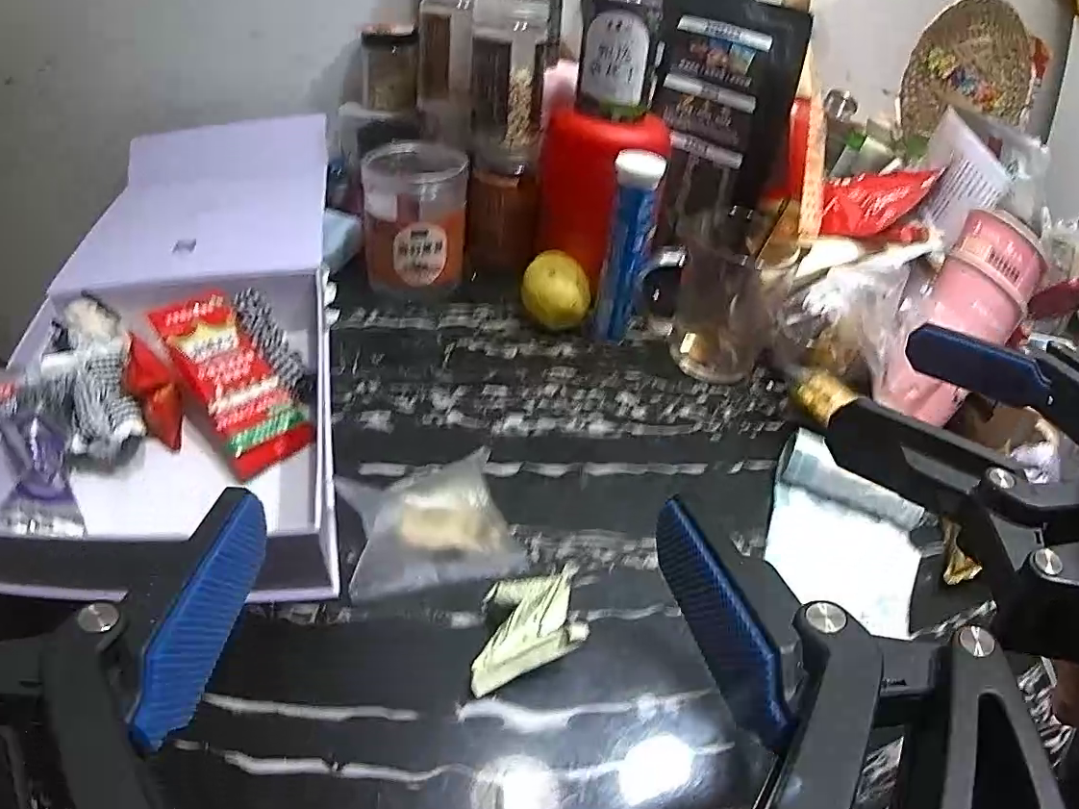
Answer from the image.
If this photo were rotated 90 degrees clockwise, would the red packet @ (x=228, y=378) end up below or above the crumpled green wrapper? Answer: above
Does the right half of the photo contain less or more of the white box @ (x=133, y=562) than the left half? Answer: less
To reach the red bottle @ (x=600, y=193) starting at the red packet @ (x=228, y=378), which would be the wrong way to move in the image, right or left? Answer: left
